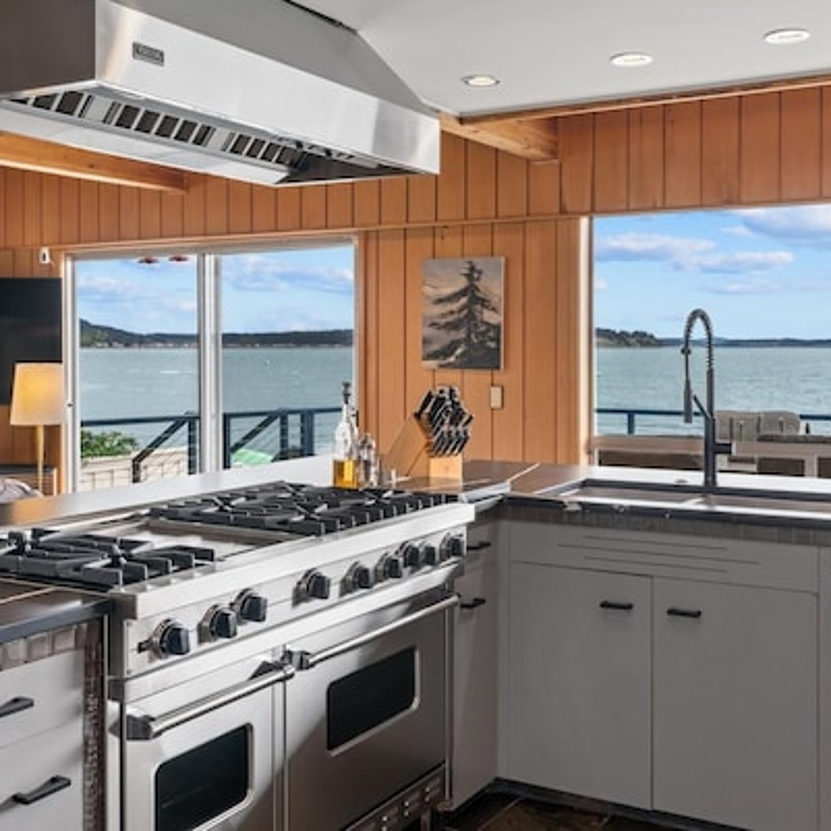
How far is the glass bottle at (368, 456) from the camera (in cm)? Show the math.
Edge pixels: (366, 433), (370, 488)
True span ~ 17.0 cm
Span in pixels = sqrt((370 - 366)**2 + (488 - 433)**2) = 55 px
Focal length ~ 1050 px
Distance = focal length * true span / span in pixels = 1050 * 17.0 / 55 = 324.5 cm
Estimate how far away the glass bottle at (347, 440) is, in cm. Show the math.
Edge pixels: (347, 381), (345, 488)
True span ~ 33.1 cm
Span in pixels = sqrt((347 - 345)**2 + (488 - 381)**2) = 107 px
Distance = focal length * true span / span in pixels = 1050 * 33.1 / 107 = 324.8 cm
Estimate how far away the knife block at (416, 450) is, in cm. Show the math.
Edge pixels: (382, 456), (463, 456)
True span ~ 26.8 cm
Span in pixels = 463 - 382 = 81 px
Distance = focal length * true span / span in pixels = 1050 * 26.8 / 81 = 347.4 cm
